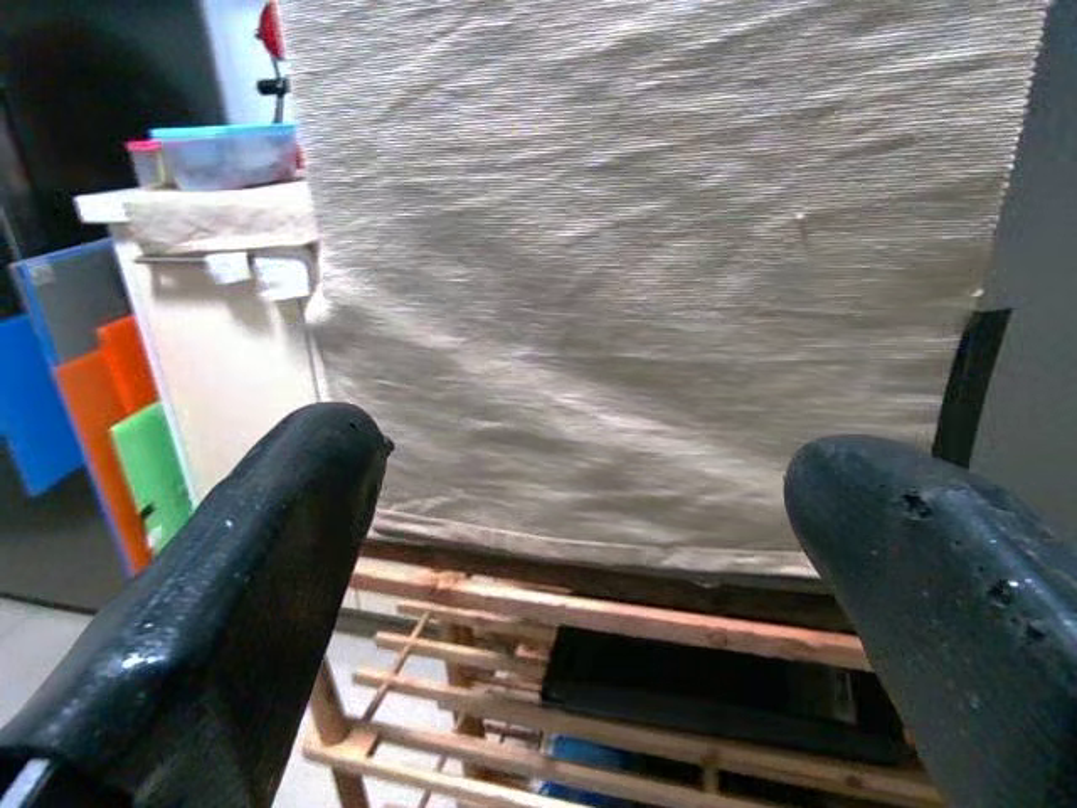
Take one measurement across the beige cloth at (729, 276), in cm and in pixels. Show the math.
Actual size ~ 27.8 cm
Endpoints: (323, 276), (983, 276)
Apparent size = 983 - 323 = 660 px
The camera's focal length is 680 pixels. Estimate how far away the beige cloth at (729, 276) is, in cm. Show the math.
Distance from the camera = focal length * actual size / apparent size = 680 * 27.8 / 660 = 28.6 cm
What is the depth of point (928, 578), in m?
0.070
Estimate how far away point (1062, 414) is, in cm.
26.3
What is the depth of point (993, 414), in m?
0.269
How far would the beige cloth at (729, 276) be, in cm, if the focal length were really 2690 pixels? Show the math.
Distance from the camera = focal length * actual size / apparent size = 2690 * 27.8 / 660 = 113.3 cm
